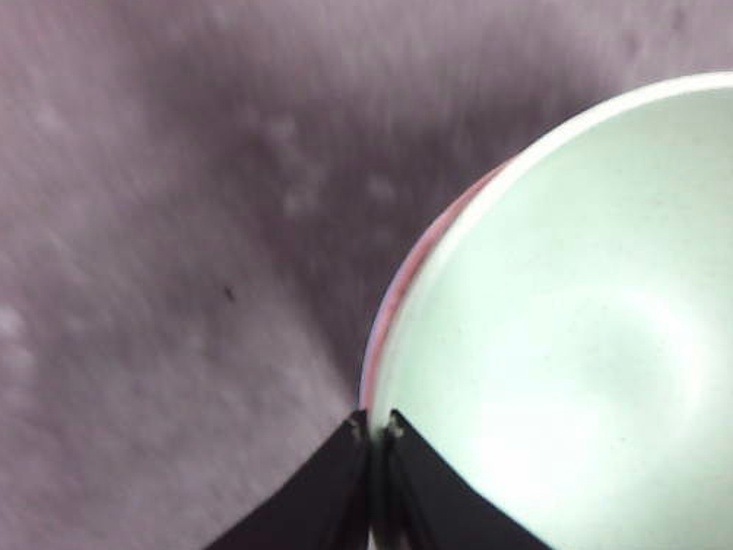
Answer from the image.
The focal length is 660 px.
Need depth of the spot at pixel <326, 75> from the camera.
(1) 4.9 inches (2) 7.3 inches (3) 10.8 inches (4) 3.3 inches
(3) 10.8 inches
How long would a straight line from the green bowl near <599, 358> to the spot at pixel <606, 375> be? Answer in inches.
0.2 inches
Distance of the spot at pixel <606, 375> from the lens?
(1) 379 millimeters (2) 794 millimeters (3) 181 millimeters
(3) 181 millimeters
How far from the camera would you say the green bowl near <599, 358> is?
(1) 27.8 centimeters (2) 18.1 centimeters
(2) 18.1 centimeters
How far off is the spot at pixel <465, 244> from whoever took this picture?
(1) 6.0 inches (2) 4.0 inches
(1) 6.0 inches
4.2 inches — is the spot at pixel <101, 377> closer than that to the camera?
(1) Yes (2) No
(2) No
